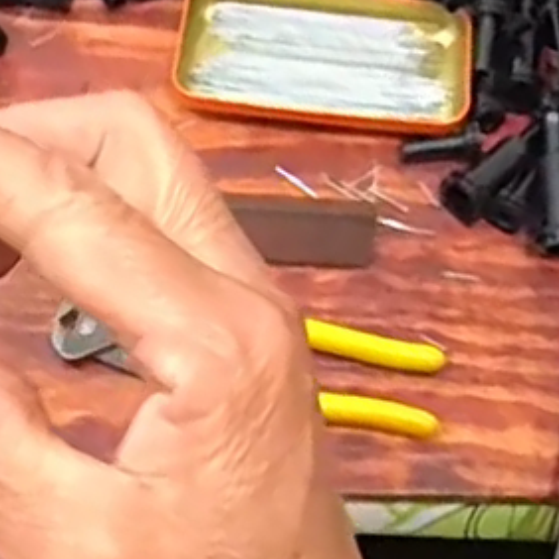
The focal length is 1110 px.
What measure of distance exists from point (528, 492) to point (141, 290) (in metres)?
0.316

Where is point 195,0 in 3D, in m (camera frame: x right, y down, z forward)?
(-0.044, -0.144, 0.562)

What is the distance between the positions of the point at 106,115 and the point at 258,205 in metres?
0.298

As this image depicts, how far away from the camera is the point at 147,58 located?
0.564 meters

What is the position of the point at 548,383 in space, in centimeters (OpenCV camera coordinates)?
(11.7, 4.5, 49.5)

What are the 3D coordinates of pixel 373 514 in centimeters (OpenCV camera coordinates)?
(4.1, 10.2, 49.7)

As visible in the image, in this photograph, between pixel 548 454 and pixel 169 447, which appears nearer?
pixel 169 447

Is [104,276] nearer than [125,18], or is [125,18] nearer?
[104,276]

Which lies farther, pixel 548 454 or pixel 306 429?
pixel 548 454

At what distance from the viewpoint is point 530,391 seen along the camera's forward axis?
19.40 inches

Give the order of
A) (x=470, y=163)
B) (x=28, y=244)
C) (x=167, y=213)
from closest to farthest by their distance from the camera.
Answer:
1. (x=28, y=244)
2. (x=167, y=213)
3. (x=470, y=163)

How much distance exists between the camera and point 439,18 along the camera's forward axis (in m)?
0.568

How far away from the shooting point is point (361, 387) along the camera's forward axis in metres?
0.488

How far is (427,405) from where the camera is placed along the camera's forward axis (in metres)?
0.488

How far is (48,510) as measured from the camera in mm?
196

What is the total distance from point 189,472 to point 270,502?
1.6 centimetres

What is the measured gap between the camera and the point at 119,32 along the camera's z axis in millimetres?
576

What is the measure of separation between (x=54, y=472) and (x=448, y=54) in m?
0.415

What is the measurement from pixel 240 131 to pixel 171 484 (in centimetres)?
36.2

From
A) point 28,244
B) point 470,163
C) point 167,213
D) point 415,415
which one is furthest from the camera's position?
point 470,163

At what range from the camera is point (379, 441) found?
483 millimetres

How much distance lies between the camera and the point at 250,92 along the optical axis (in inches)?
21.74

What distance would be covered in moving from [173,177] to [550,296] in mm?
325
